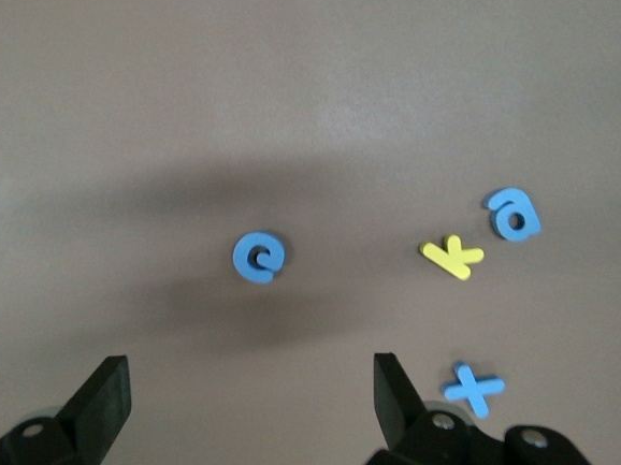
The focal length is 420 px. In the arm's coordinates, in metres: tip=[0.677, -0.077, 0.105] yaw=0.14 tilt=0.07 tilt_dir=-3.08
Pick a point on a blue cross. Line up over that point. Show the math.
Blue cross: pixel (472, 387)
Where the gripper would land: (271, 283)
Gap right in the picture ≈ 0.128 m
Gap up in the picture ≈ -0.067 m
Picture right, in the arm's axes = (cos(yaw), sin(yaw)) = (cos(0.14), sin(0.14)) = (0.990, 0.140)
Picture up, in the arm's axes = (-sin(yaw), cos(yaw)) = (-0.140, 0.990)
Move = gap right × picture right + gap up × picture up = 0.128 × (0.990, 0.140) + (-0.067) × (-0.140, 0.990) = (0.136, -0.048) m
New position = tip + move = (0.677, -0.077) + (0.136, -0.048) = (0.813, -0.125) m
Length of the move = √(0.136² + (-0.048)²) = 0.144 m
Lined up before the move (within 0.02 m)? 0.144 ≥ 0.02, so no
